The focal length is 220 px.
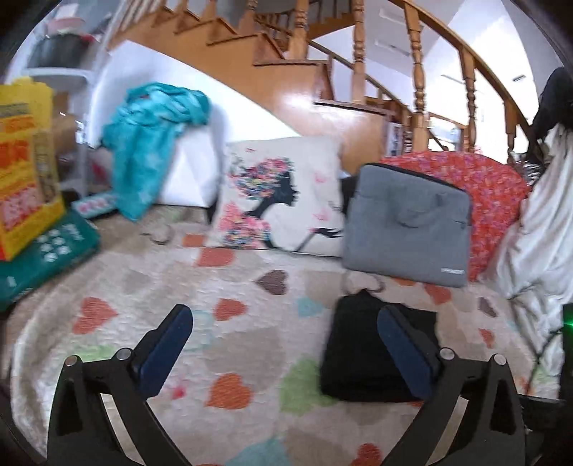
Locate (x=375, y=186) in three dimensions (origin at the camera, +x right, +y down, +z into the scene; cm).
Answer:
(23.2, -14.0, 52.2)

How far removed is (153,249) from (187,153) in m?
0.33

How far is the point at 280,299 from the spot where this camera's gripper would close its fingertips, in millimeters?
301

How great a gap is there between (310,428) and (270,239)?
17.09 inches

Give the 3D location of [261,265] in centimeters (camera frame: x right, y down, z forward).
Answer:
(-5.6, 5.7, 51.6)

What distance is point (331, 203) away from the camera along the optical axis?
0.56 meters

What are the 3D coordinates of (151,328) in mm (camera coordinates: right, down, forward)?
(-219, 142, 293)

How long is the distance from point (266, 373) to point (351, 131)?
2.372 feet

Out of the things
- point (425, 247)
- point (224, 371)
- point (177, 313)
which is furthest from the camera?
point (425, 247)

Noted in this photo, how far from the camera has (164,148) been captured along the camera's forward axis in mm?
545

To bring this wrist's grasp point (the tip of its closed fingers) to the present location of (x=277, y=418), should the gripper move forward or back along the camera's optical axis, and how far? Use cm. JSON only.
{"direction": "forward", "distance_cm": 6.4}

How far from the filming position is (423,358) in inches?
2.38

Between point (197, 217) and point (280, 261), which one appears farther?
point (197, 217)

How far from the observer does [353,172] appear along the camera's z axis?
0.70 meters

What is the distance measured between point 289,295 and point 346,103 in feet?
2.07

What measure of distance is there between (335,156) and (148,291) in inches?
22.66

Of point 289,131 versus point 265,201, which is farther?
point 289,131

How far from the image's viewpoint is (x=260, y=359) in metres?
0.29

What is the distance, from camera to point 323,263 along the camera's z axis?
0.55 m

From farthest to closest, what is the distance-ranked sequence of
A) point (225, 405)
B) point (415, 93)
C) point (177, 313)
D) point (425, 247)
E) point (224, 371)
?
point (415, 93), point (425, 247), point (224, 371), point (225, 405), point (177, 313)

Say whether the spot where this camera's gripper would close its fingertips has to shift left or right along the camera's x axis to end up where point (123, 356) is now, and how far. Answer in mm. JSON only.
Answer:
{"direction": "left", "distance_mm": 61}

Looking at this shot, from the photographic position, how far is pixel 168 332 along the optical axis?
0.08m

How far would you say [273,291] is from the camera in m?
0.44

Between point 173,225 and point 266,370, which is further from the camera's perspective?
point 173,225

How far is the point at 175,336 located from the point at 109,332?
30.7 cm

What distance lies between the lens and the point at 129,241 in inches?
17.73

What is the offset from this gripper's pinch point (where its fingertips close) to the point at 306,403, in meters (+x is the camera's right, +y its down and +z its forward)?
(0.026, 0.165, 0.086)
